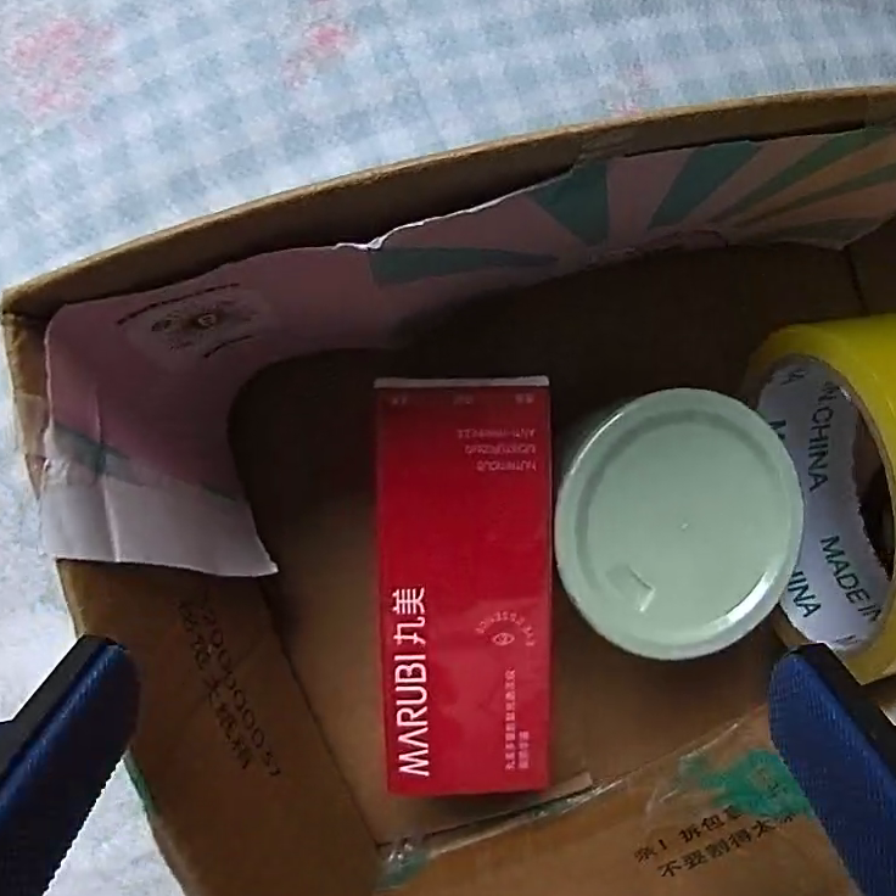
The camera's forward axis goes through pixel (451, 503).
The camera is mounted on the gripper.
Q1. Please state where the pale green lid is relative to the camera as three numbers (x, y, z) in cm, using axes x right, y down, z forward.
A1. (5.4, 2.4, 17.9)

